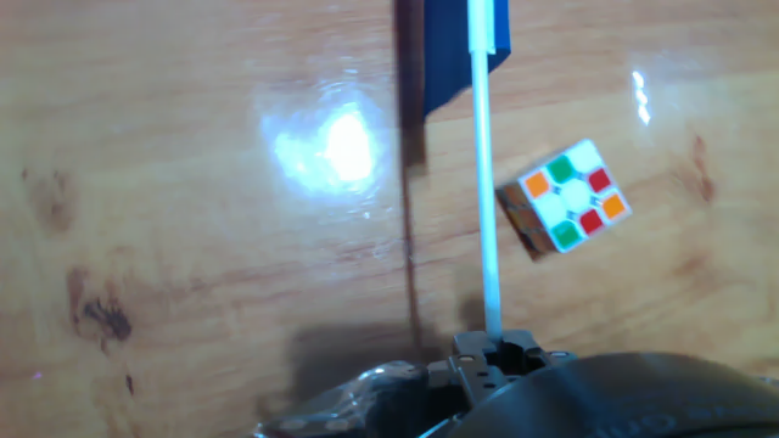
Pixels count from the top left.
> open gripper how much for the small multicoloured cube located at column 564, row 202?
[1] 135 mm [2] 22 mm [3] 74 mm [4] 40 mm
3
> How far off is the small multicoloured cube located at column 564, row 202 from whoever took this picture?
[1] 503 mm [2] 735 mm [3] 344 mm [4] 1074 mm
3
